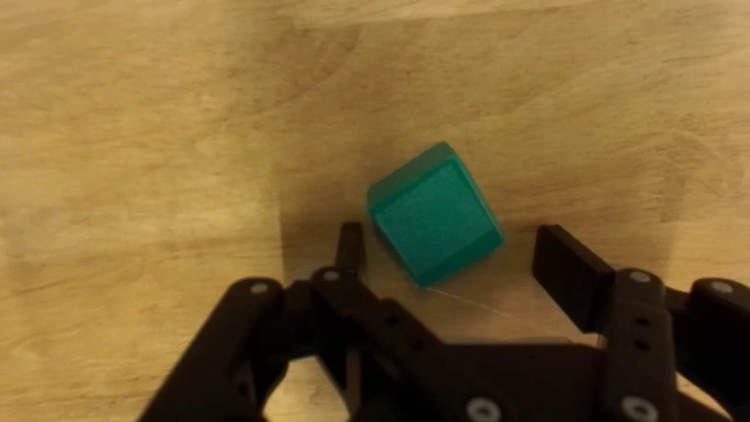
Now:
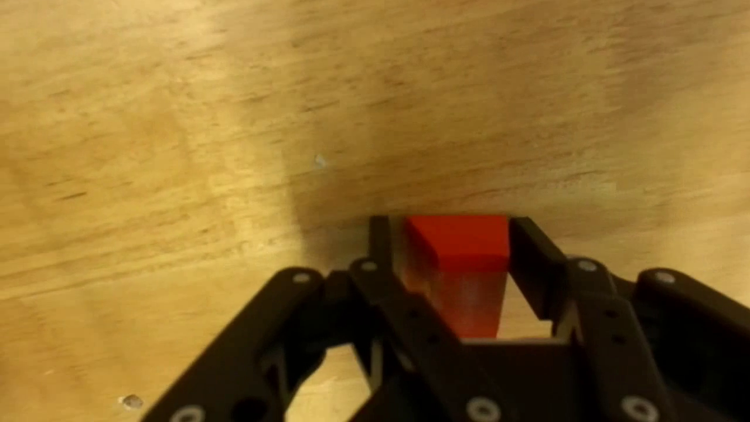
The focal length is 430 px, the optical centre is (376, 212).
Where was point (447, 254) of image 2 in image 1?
moved
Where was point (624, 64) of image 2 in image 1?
out of view
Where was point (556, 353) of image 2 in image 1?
on the gripper
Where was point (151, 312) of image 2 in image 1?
out of view
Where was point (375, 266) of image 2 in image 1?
on the gripper
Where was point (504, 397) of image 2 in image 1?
on the gripper
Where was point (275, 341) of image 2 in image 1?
on the gripper
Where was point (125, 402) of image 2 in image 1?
out of view
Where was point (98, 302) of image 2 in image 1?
out of view
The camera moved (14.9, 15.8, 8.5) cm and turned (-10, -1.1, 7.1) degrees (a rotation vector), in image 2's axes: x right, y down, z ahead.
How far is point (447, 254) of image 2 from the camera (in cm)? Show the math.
Same point in image 1: it moved, so can't triangulate
Estimated depth ≈ 14.0 cm
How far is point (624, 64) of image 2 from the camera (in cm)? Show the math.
Same point in image 1: out of view, so can't triangulate
Estimated depth ≈ 14.2 cm
